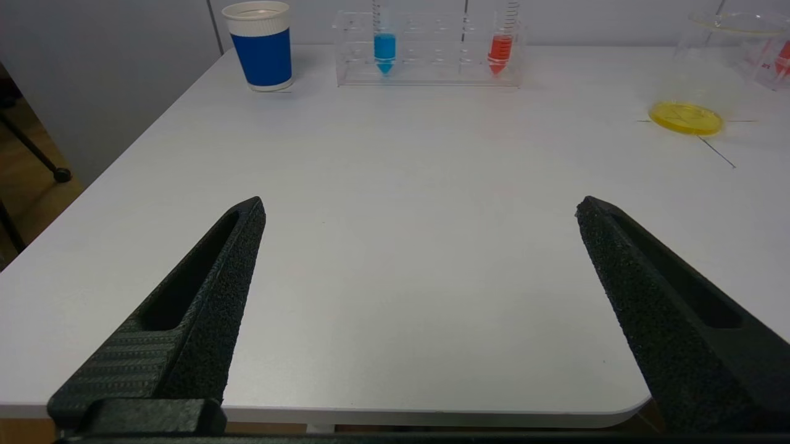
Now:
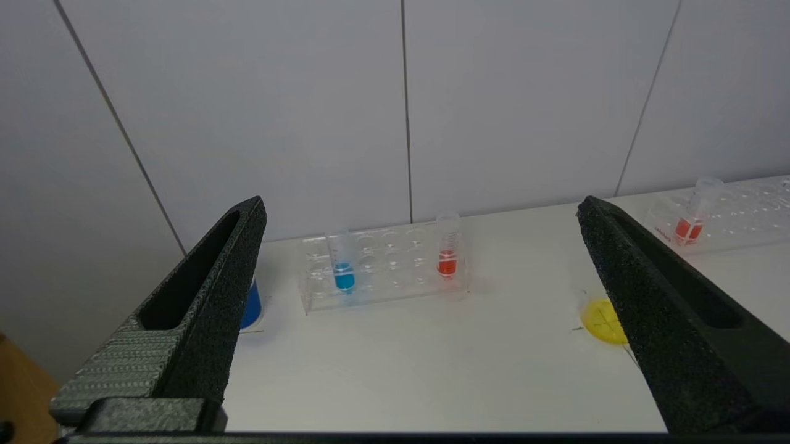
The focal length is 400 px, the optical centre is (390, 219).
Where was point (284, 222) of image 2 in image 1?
[328, 20]
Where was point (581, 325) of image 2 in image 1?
[649, 119]
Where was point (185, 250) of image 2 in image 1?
[223, 45]
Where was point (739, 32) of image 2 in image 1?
out of view
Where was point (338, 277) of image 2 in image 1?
[378, 46]
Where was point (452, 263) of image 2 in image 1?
[506, 44]
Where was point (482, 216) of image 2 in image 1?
[544, 45]
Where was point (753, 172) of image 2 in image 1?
out of view
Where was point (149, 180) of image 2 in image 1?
out of view
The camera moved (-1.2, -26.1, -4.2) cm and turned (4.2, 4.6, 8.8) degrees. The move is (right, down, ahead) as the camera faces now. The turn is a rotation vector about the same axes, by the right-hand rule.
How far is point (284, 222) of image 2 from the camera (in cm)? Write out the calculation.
In image 1: (328, 20)
Lens distortion: small
Corrected for the turn = (328, 20) rotated by (-4.2, -4.6, -8.8) degrees = (270, 66)
Disparity in y = 66 - 222 = -156 px
Pixels from centre = 66 - 219 = -153 px
Depth = (focal length * move down - pixels from centre * move ahead) / disparity = (400 * (-26.1) - (-153) * (-4.2)) / (-156) = (-10440 - 642.6) / (-156) = -11082.6 / (-156) = 71.0 cm
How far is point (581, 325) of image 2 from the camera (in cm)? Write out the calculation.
In image 1: (649, 119)
Lens distortion: small
Corrected for the turn = (649, 119) rotated by (-4.2, -4.6, -8.8) degrees = (587, 120)
Disparity in y = 120 - 325 = -205 px
Pixels from centre = 120 - 219 = -99 px
Depth = (focal length * move down - pixels from centre * move ahead) / disparity = (400 * (-26.1) - (-99) * (-4.2)) / (-205) = (-10440 - 415.8) / (-205) = -10855.8 / (-205) = 53.0 cm
